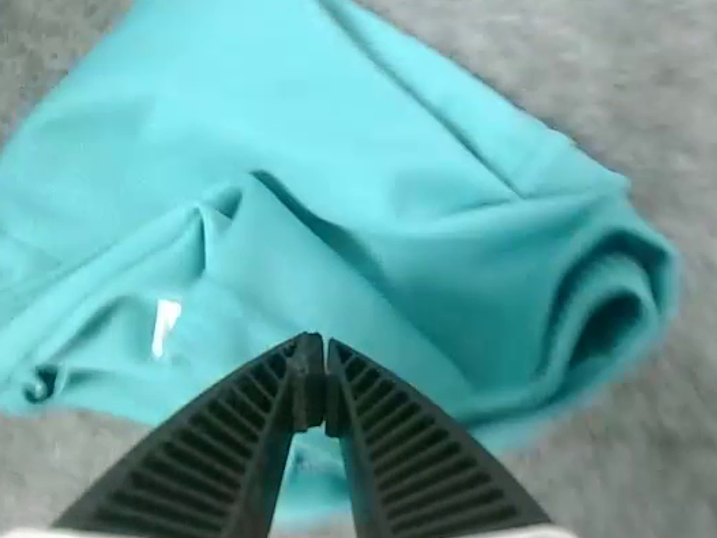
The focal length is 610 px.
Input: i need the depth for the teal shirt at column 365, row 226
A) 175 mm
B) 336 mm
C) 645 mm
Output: A
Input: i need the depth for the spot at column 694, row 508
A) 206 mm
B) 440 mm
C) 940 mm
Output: A
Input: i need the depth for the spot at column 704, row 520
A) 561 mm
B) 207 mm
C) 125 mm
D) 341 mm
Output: B
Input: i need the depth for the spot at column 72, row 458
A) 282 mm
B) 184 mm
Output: B
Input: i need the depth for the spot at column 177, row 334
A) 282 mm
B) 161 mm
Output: B
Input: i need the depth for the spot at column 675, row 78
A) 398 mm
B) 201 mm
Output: B
